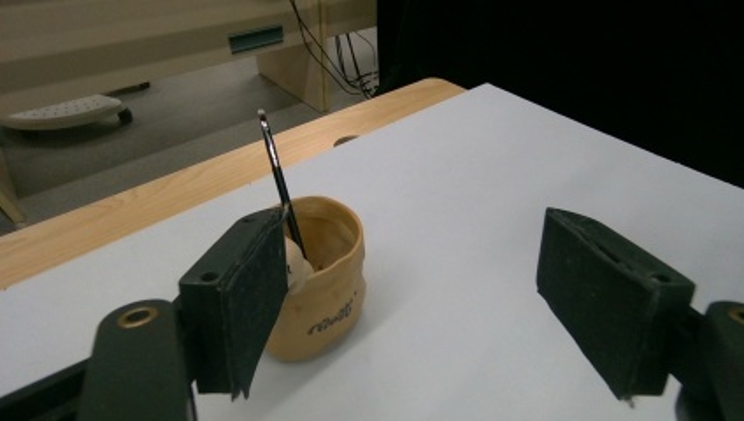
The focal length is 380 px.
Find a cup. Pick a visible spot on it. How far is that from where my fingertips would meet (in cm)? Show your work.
Where the fingertips would meet: pixel (405, 235), depth ~ 11.4 cm
Cup: pixel (321, 307), depth ~ 22.1 cm
Ahead = object depth - fingertip depth = 22.1 - 11.4 = 10.7 cm
Right of the fingertips ~ -3.9 cm
Down from the fingertips ~ 4.9 cm
Straight-line distance = sqrt(ahead**2 + right**2 + down**2) = sqrt(10.7**2 + (-3.9)**2 + 4.9**2) = 12.4 cm
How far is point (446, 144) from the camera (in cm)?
45.3
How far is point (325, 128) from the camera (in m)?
0.509
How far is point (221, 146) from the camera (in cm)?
154.9
